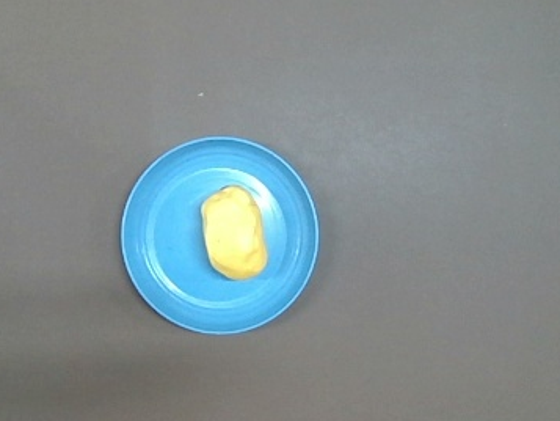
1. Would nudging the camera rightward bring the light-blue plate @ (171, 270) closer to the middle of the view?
no
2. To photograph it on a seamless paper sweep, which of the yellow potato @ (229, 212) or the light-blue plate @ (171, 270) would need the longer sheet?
the light-blue plate
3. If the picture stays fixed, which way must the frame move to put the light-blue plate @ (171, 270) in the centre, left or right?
left
